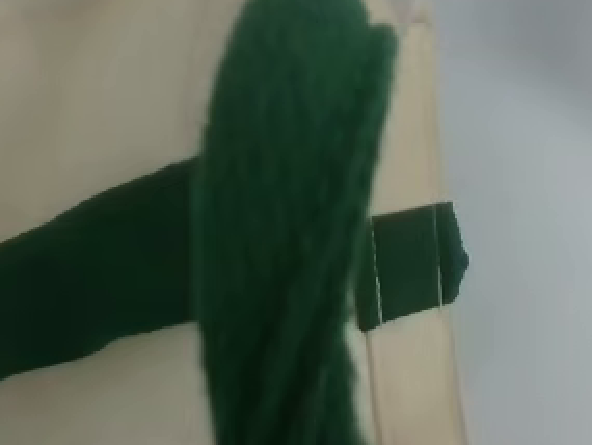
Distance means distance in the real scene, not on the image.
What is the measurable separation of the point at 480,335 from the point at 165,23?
16.2 cm

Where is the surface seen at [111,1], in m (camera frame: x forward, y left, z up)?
(0.464, 0.068, 0.081)

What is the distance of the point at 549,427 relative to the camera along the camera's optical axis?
1.527 feet

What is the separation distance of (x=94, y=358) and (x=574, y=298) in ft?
0.591

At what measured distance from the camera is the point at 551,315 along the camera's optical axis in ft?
1.559

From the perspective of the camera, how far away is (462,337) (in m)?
0.469

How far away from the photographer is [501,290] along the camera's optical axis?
1.558ft

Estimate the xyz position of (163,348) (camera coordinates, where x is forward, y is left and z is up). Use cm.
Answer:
(43.0, 4.6, -4.3)

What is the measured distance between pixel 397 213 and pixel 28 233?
0.132 meters

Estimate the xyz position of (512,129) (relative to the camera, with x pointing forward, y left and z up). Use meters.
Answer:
(0.489, -0.083, 0.035)

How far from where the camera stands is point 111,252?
0.410 meters

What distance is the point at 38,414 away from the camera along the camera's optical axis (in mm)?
435

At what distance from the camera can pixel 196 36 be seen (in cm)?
44.7

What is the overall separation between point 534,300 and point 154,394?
14.8cm

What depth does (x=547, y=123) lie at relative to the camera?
0.492m

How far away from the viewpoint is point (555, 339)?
1.552ft

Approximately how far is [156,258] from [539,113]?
171 millimetres
